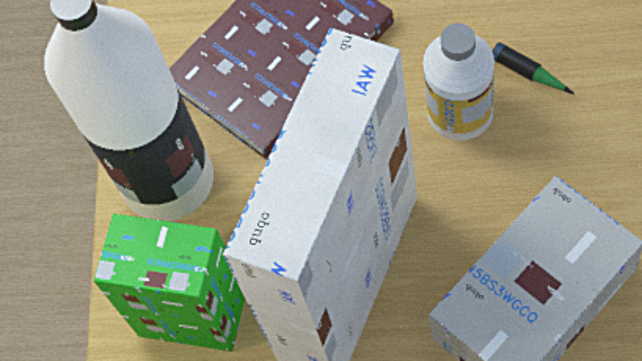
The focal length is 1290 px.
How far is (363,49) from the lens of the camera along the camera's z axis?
0.945 metres

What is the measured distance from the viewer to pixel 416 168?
120.2cm

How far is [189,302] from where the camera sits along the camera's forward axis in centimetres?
103.2

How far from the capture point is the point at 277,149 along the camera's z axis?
92.0 centimetres

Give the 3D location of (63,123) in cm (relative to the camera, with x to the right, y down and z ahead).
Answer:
(-41.6, -9.3, 212.9)

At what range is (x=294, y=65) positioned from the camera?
1236 mm

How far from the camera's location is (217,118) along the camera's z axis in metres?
1.239

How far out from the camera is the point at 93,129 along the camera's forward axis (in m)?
1.041

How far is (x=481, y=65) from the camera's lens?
111.7 cm

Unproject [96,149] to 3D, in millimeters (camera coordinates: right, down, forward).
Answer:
(-186, -25, 1089)
